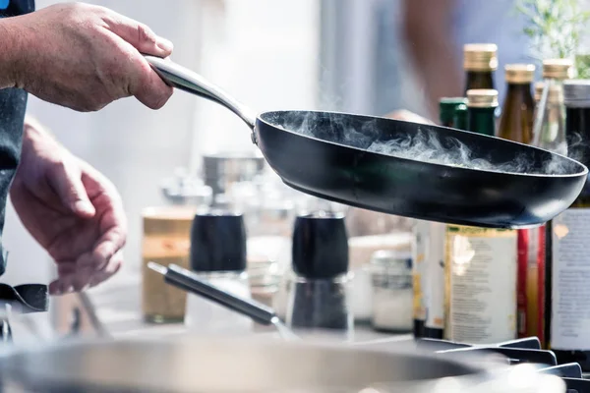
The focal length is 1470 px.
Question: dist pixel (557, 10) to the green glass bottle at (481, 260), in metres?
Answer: 0.39

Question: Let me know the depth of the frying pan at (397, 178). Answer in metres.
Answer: 1.17

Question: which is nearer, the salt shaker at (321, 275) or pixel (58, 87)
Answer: pixel (58, 87)

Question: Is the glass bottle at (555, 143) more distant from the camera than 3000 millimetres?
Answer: No.

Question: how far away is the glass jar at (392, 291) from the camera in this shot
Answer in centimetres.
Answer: 169

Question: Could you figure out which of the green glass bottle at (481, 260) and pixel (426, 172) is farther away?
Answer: green glass bottle at (481, 260)

